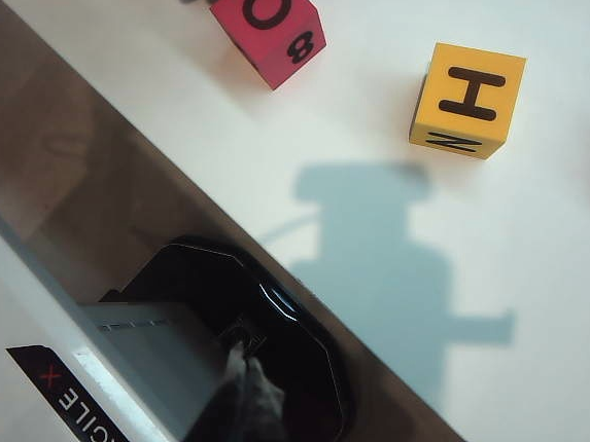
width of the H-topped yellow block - 0.05m
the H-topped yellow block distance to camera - 0.26m
